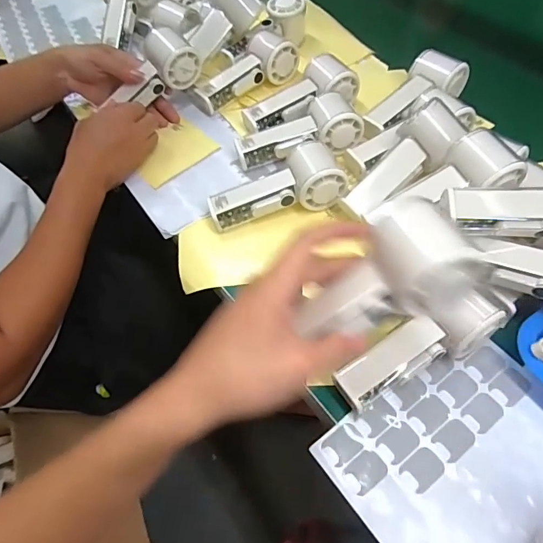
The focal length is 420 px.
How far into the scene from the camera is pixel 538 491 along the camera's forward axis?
1.060 feet

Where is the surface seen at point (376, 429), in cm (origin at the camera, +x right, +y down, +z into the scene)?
(9.0, 13.6, 36.1)

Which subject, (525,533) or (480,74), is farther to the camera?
(480,74)

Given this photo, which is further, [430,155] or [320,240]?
[430,155]

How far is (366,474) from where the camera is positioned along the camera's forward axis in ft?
1.116

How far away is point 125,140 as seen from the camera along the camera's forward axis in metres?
0.501

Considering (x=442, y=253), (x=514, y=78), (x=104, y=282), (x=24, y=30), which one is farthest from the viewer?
(x=514, y=78)

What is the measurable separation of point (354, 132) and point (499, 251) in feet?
0.740

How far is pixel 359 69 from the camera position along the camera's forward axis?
643 millimetres

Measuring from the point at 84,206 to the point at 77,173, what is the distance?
37 millimetres

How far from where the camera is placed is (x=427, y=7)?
97.1cm

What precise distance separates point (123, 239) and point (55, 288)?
0.198 m

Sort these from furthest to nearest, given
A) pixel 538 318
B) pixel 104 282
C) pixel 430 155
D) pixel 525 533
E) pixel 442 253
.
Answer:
pixel 104 282 → pixel 430 155 → pixel 538 318 → pixel 525 533 → pixel 442 253

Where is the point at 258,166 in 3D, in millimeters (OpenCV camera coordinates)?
(-16, -130, 525)

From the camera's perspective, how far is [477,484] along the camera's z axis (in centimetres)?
32.9

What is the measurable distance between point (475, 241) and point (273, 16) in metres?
0.461

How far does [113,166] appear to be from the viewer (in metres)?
0.495

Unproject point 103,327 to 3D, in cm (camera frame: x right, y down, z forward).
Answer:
(-23.9, 8.1, 60.5)

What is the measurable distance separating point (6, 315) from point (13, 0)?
73.8 centimetres

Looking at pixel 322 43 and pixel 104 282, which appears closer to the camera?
pixel 104 282

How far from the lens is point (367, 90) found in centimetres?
63.2

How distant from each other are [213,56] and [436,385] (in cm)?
53.3

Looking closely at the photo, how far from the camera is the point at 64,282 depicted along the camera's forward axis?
0.442 m
